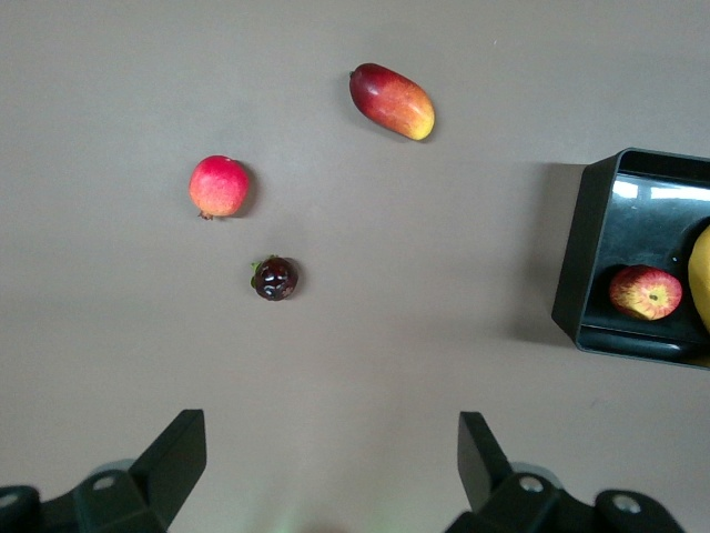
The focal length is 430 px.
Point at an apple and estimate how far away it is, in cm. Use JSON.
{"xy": [647, 293], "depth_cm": 53.5}
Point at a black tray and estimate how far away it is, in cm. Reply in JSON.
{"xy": [641, 211], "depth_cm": 58.5}
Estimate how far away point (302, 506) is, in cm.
68.0
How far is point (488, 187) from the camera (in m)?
0.589
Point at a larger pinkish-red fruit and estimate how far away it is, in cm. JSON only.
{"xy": [217, 189], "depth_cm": 54.4}
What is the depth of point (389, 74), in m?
0.527
